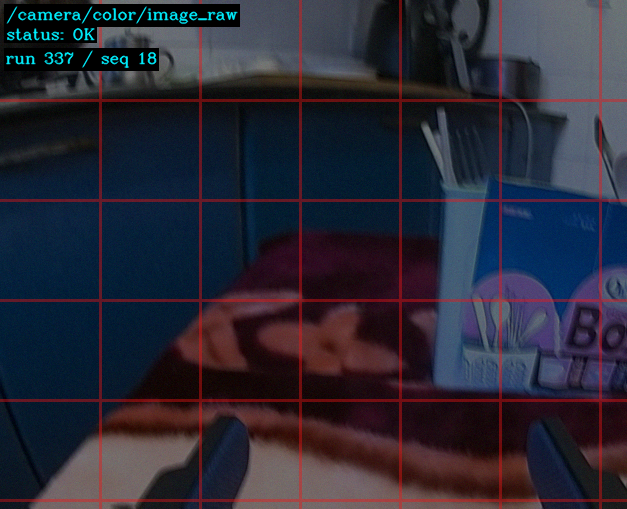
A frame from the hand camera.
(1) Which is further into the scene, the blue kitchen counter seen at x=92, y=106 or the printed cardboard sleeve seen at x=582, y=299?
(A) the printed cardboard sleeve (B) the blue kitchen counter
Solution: (B) the blue kitchen counter
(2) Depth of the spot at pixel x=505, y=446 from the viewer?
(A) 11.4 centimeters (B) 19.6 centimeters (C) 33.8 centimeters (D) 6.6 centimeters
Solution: (B) 19.6 centimeters
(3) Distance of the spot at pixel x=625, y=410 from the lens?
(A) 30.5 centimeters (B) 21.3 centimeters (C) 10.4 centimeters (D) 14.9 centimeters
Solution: (B) 21.3 centimeters
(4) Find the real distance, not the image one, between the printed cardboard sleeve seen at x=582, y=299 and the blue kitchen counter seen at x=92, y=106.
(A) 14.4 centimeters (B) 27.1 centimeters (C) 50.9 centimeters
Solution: (C) 50.9 centimeters
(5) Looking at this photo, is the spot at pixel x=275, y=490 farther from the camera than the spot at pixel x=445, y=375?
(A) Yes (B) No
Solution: (B) No
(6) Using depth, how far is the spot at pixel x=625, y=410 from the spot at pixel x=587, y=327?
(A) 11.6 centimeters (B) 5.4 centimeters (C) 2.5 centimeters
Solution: (B) 5.4 centimeters
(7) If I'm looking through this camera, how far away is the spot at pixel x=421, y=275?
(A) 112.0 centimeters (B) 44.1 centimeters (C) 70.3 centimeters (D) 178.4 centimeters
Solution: (B) 44.1 centimeters
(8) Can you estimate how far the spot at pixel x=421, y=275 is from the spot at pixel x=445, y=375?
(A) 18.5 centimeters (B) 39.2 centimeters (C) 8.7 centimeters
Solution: (A) 18.5 centimeters
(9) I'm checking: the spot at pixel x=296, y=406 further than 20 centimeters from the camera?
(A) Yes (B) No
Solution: (A) Yes
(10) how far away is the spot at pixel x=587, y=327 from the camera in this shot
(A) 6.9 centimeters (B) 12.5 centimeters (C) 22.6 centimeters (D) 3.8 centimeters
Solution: (C) 22.6 centimeters
